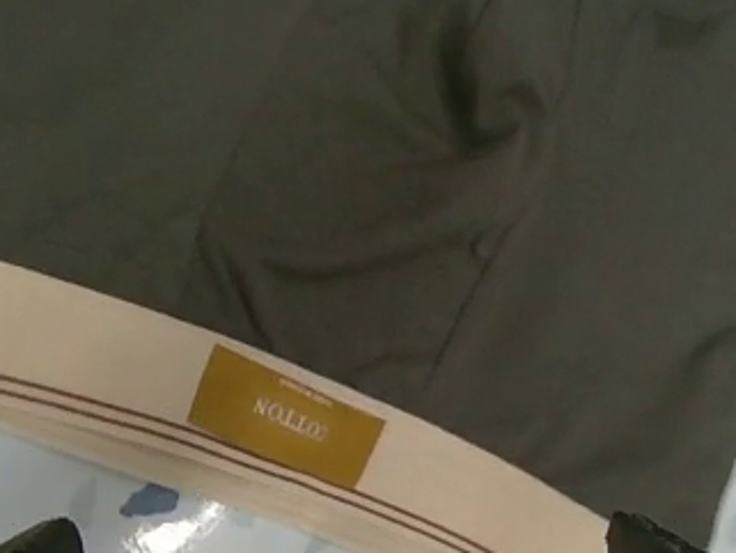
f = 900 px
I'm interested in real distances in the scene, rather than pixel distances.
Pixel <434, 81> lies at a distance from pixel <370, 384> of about 9 cm.
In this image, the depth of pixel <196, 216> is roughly 25 cm.
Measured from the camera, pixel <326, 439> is 26 cm away.
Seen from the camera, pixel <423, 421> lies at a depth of 27 cm.
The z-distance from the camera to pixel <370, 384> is 27 cm.
